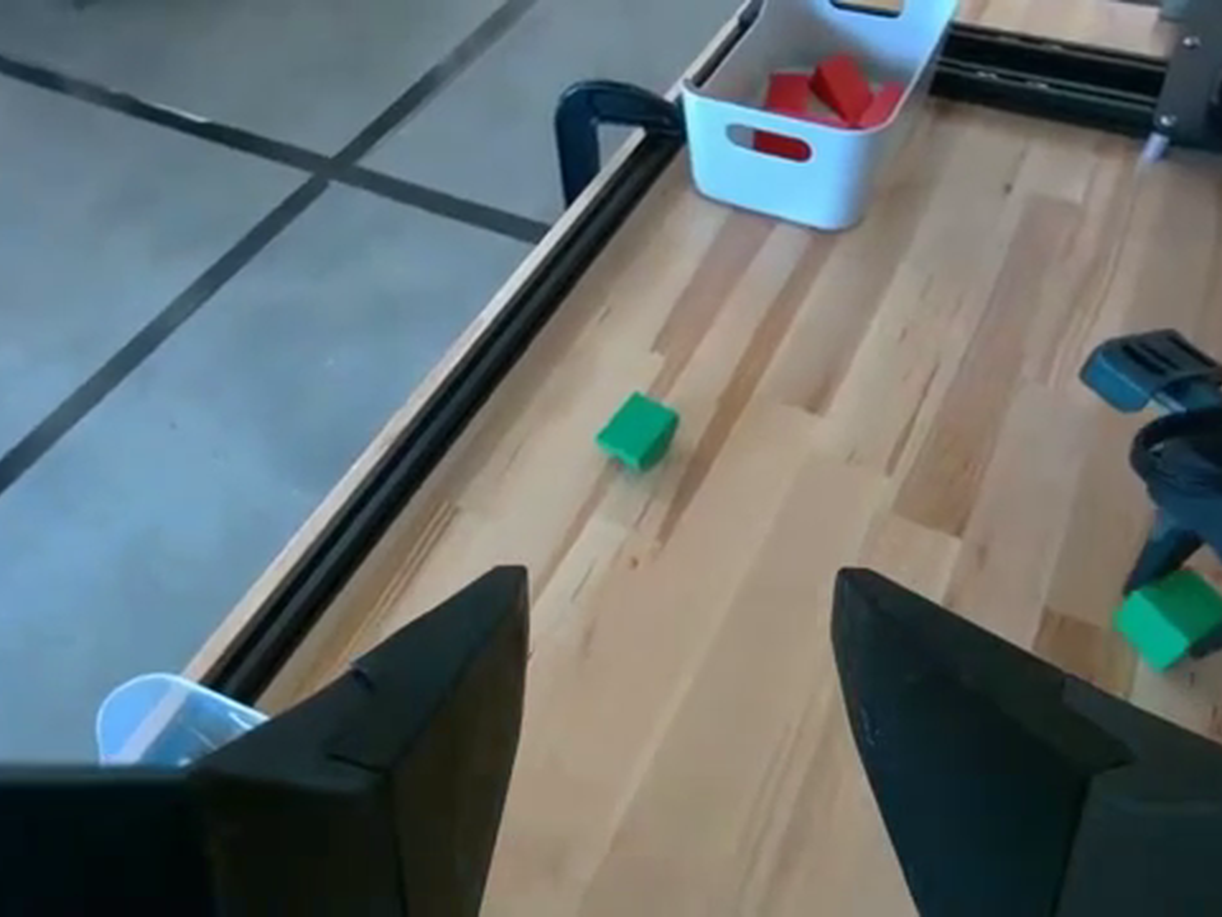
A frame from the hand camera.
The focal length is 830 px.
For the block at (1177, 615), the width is 4.3 cm.
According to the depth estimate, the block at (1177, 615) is 35.8 cm from the camera.
